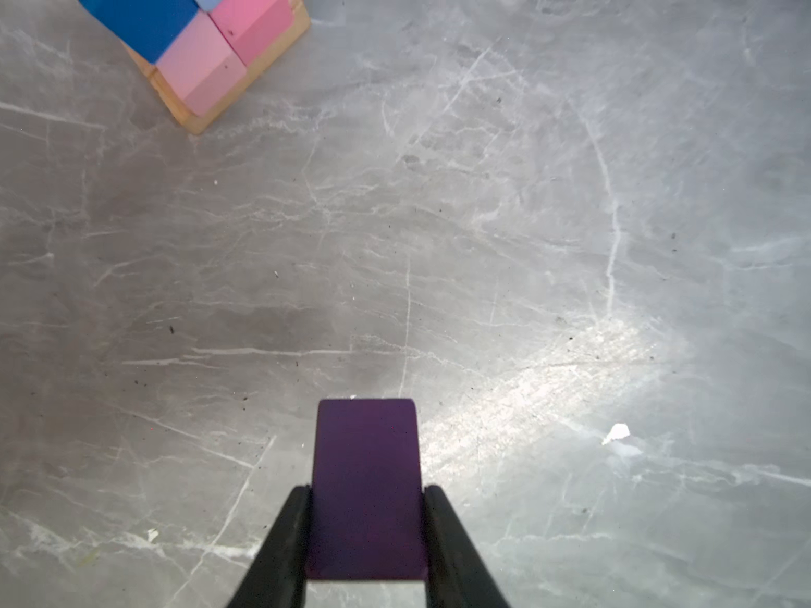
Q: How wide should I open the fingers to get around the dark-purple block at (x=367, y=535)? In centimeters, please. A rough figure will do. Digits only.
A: 3
